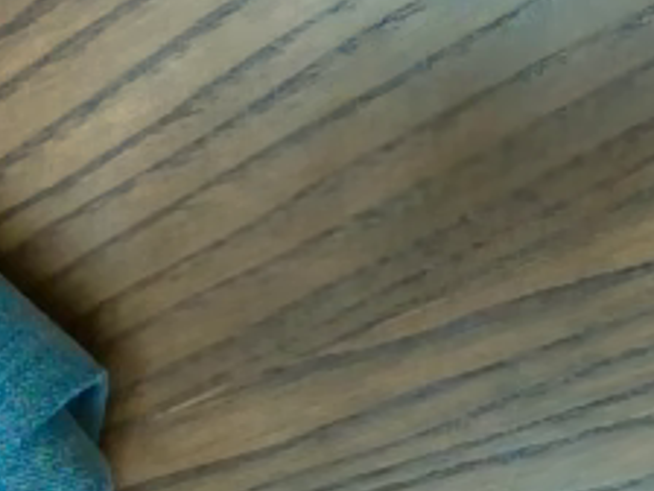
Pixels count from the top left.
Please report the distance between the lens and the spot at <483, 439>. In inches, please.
6.6 inches
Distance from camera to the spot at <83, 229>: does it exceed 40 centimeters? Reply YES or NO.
NO
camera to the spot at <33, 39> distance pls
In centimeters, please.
16.8 centimeters
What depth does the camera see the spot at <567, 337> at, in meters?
0.162 meters
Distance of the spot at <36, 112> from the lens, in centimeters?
17.0 centimeters
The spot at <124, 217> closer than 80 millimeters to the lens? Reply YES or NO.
NO
